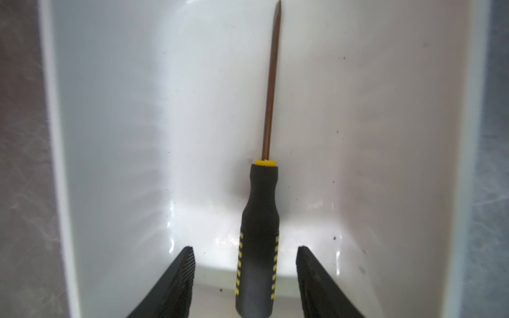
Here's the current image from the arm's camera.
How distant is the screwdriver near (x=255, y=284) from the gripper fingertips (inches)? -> 1.1
